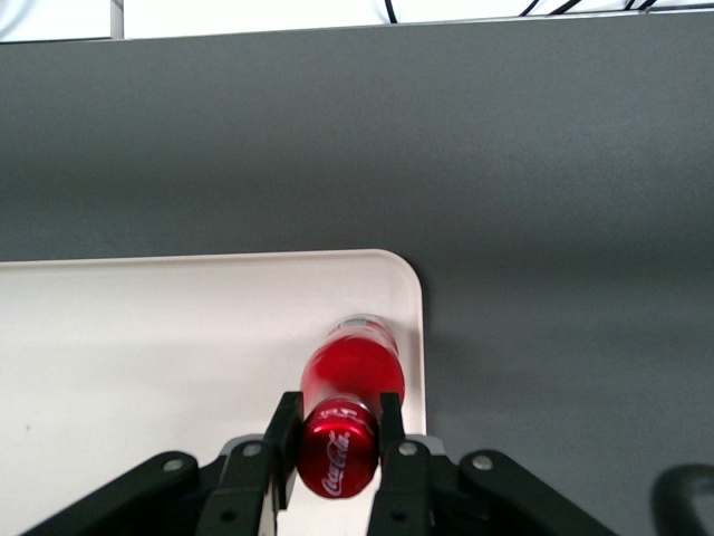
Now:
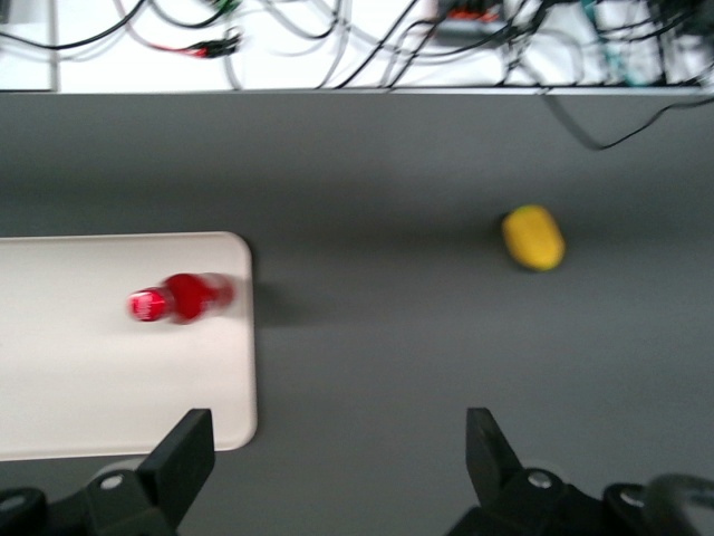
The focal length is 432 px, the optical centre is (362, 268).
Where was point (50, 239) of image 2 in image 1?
[106, 263]
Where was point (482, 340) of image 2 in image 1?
out of view
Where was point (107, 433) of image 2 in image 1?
out of view
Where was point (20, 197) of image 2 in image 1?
[64, 198]
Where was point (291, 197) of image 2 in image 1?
[484, 192]
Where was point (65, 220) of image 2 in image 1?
[128, 233]
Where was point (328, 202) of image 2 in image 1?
[545, 200]
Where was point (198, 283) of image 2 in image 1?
[381, 352]
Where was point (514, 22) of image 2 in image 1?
out of view
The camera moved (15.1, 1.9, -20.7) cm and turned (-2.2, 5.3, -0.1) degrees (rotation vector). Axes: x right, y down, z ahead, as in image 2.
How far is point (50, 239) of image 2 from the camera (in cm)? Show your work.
Same point in image 1: (106, 263)
Lens distortion: small
Without the rotation = (106, 263) rotated by (2.2, -5.3, 0.1) degrees = (48, 245)
Parallax in y = 245 - 239 = 6 px, too small to triangulate
Depth ≈ 52.2 cm
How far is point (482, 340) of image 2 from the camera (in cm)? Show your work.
Same point in image 1: out of view, so can't triangulate
Depth ≈ 54.9 cm
